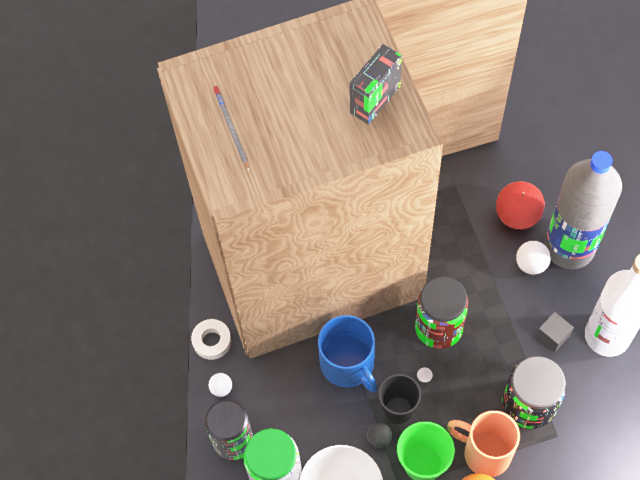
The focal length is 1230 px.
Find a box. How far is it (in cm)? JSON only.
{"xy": [375, 84], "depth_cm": 154.8}
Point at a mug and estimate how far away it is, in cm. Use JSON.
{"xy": [490, 440], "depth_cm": 197.2}
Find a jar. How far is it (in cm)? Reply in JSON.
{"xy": [534, 392], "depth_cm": 188.8}
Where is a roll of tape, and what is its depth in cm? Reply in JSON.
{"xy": [207, 329], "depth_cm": 205.4}
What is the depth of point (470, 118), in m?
2.097
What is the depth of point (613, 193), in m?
1.880
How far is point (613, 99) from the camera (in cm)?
223.5
